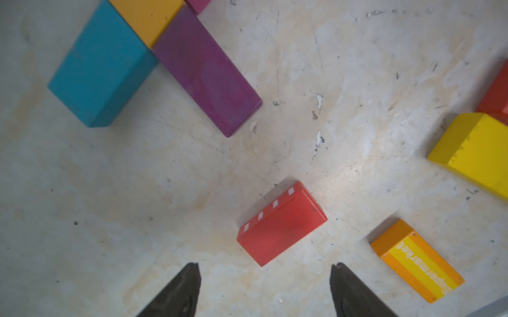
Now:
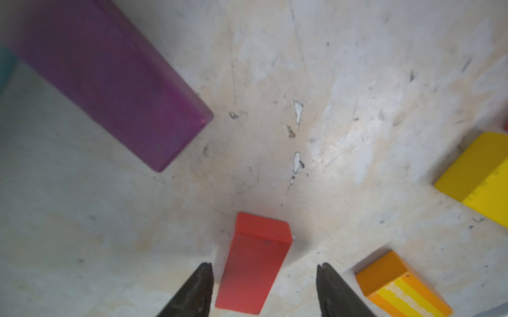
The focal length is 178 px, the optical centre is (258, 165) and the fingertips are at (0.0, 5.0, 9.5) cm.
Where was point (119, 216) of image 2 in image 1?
[187, 179]
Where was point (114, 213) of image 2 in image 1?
[184, 177]
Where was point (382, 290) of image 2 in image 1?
[394, 250]
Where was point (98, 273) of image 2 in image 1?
[161, 231]
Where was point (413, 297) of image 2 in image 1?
[423, 260]
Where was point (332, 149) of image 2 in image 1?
[344, 128]
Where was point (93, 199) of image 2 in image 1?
[172, 165]
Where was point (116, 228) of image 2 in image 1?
[183, 190]
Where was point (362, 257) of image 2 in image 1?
[374, 225]
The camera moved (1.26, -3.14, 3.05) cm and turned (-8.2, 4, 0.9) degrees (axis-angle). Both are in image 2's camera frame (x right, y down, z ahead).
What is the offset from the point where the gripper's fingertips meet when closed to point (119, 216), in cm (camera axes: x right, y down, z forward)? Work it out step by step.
In image 1: (187, 179)
Lens distortion: small
With the camera's turn undone = (187, 179) rotated by (8.2, -4, -0.9) degrees = (172, 155)
Parallax in y = 155 - 216 = -61 px
Pixels from centre = 155 - 165 = -10 px
Depth = (focal length * move down - pixels from centre * move ahead) / parallax = (178 * (-3.14) - (-10) * 3.05) / (-61) = (-558.92 - (-30.5)) / (-61) = -528.42 / (-61) = 8.7 cm
Right of the camera ≈ -6.8 cm
Down from the camera ≈ 2.3 cm
Offset = (right, down, depth) - fingertips = (-6.8, 2.3, 8.7) - (0.0, 5.0, 9.5) = (-6.8, -2.7, -0.8) cm
Between the fingers? no
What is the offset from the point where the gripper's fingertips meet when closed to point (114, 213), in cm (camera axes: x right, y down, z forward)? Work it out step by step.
In image 1: (184, 177)
Lens distortion: small
With the camera's turn undone = (184, 177) rotated by (8.2, -4, -0.9) degrees = (169, 153)
Parallax in y = 153 - 213 = -60 px
Pixels from centre = 153 - 165 = -12 px
Depth = (focal length * move down - pixels from centre * move ahead) / parallax = (178 * (-3.14) - (-12) * 3.05) / (-60) = (-558.92 - (-36.6)) / (-60) = -522.32 / (-60) = 8.7 cm
Right of the camera ≈ -7.1 cm
Down from the camera ≈ 2.2 cm
Offset = (right, down, depth) - fingertips = (-7.1, 2.2, 8.7) - (0.0, 5.0, 9.5) = (-7.1, -2.8, -0.8) cm
Between the fingers? no
